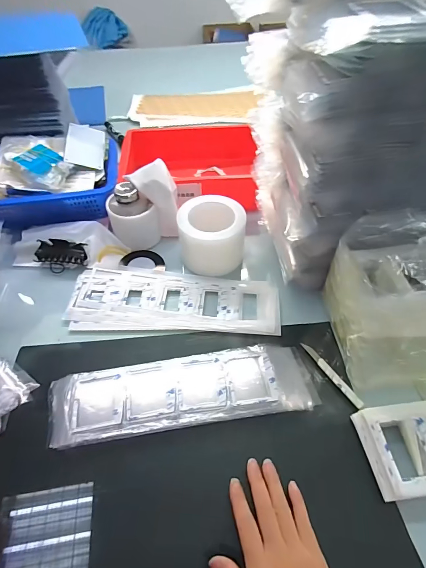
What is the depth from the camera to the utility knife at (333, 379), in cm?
44.3
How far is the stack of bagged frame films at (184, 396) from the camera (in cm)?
42.2
